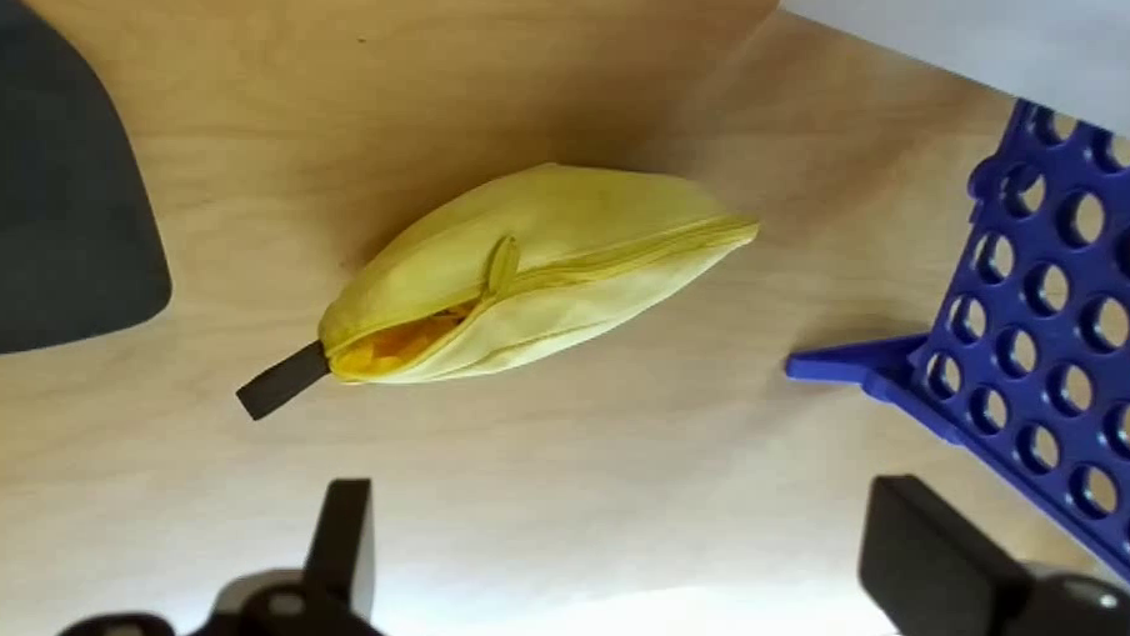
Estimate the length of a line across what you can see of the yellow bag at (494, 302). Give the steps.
Physical size ≈ 7.8 cm
Endpoints: (453, 200), (519, 363)
Size in the image = √((519 - 453)² + (363 - 200)²) = 176 px
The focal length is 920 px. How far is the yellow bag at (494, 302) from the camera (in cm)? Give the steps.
Distance = focal length × physical size / size in the image = 920 × 7.8 / 176 = 40.8 cm
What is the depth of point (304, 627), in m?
0.110
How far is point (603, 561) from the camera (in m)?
0.591
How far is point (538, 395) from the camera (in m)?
0.491
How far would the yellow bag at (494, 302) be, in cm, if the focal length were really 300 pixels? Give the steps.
Distance = focal length × physical size / size in the image = 300 × 7.8 / 176 = 13.3 cm
